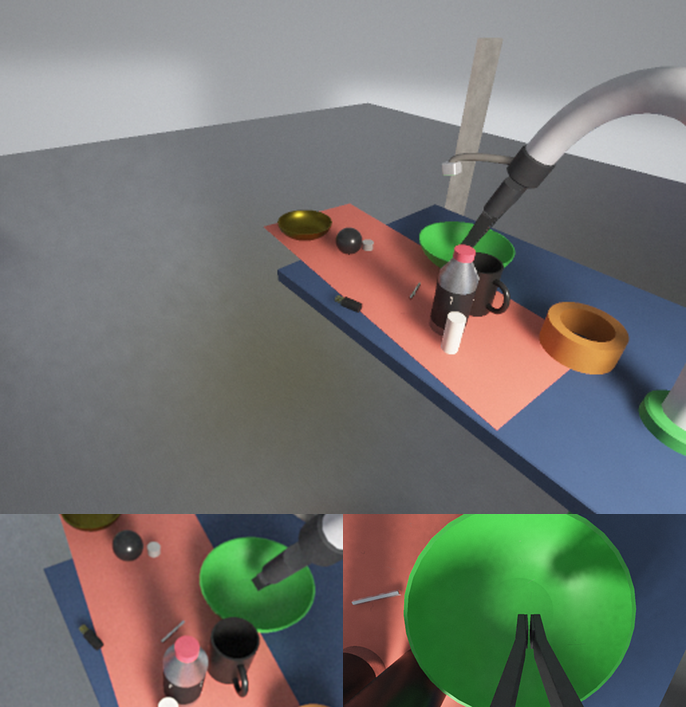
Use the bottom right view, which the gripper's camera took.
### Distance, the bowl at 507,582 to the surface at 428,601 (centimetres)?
7.7 centimetres

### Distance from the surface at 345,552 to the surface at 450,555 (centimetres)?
12.2 centimetres

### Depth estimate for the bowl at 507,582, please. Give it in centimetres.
17.2 centimetres

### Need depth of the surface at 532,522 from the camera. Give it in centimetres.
12.8 centimetres

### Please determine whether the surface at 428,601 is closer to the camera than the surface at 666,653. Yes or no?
yes

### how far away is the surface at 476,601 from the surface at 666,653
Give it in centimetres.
23.4 centimetres

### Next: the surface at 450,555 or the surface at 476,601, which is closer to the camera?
the surface at 450,555

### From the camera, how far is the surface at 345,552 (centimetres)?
16.8 centimetres

